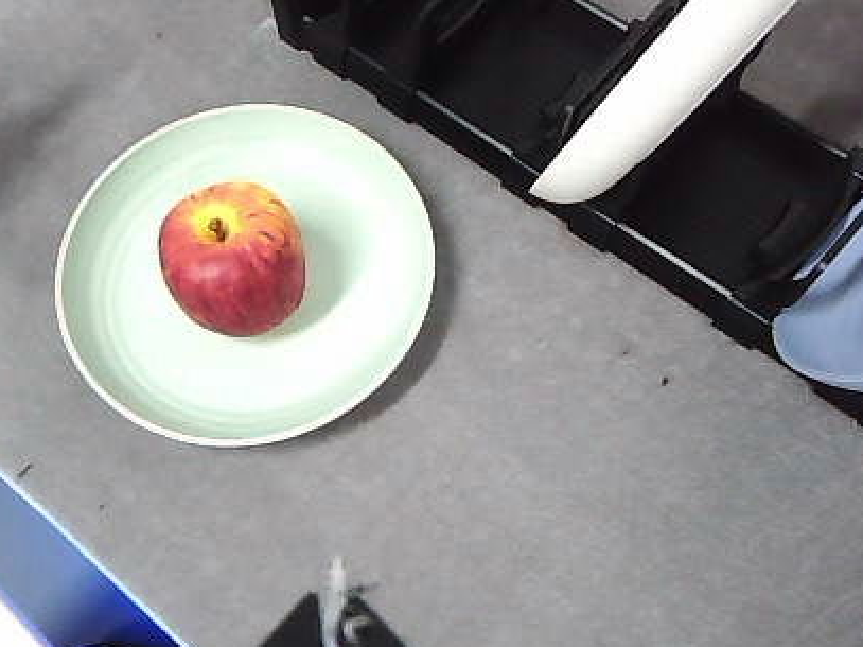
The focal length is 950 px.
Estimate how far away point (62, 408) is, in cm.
50.7
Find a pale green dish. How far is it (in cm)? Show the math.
Position in the image: (198, 385)
Opposite edges: (58, 274), (433, 274)
Size in pixels = 433 - 58 = 375 px
Real size ≈ 19.7 cm
Distance = focal length · real size / size in pixels = 950 · 19.7 / 375 = 49.9 cm
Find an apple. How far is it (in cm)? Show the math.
Position in the image: (230, 247)
Opposite edges: (219, 183), (245, 335)
Size in pixels = √((245 - 219)² + (335 - 183)²) = 154 px
Real size ≈ 7.5 cm
Distance = focal length · real size / size in pixels = 950 · 7.5 / 154 = 46.3 cm
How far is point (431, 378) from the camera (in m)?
0.495
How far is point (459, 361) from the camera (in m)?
0.497
